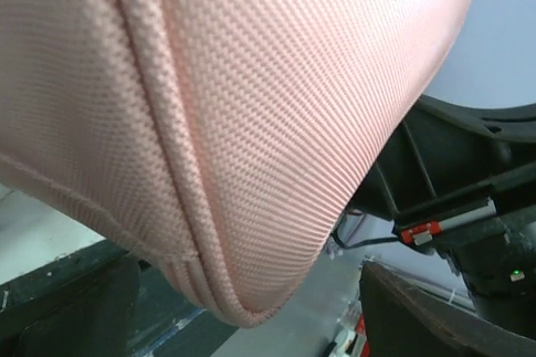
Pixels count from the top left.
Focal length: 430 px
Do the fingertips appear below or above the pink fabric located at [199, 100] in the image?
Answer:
In the image, the fingertips are below the pink fabric located at [199, 100].
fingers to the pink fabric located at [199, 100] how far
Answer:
It measures 93 mm.
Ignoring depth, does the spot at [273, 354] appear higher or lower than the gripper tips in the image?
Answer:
In the image, the spot at [273, 354] appears lower than the gripper tips.
